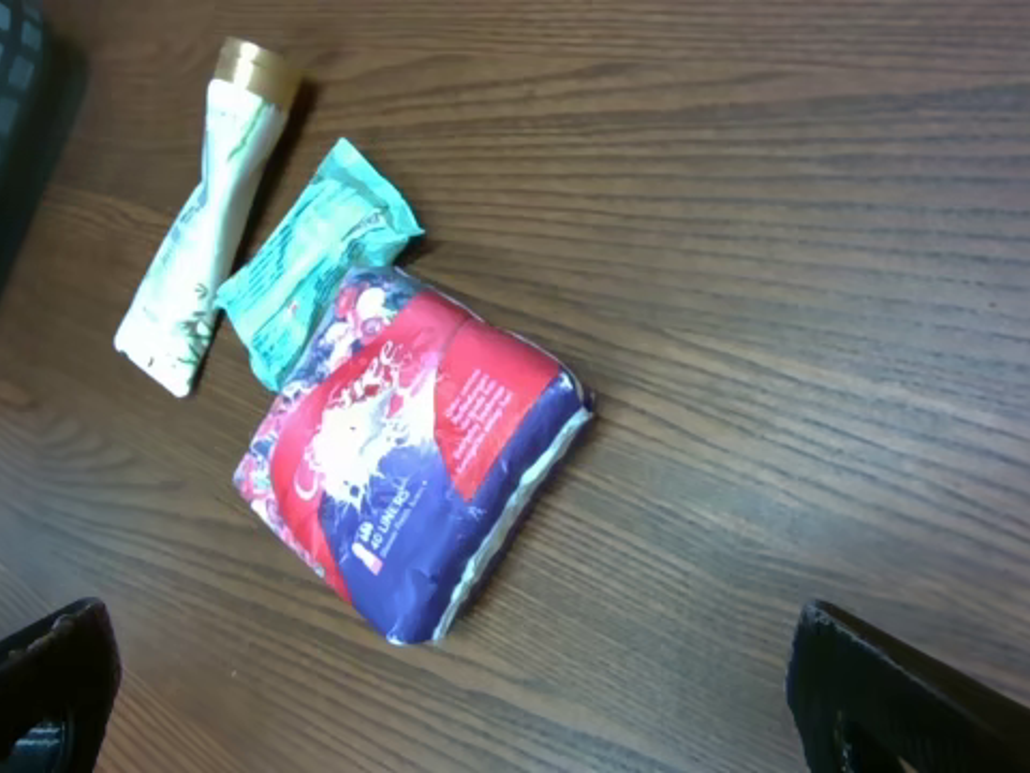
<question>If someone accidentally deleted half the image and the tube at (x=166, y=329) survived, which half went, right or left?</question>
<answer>right</answer>
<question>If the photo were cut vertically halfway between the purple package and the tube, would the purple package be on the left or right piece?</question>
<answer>right</answer>
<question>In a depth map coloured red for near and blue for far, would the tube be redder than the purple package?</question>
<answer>no</answer>
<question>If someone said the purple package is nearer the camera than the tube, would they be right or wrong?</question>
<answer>right</answer>
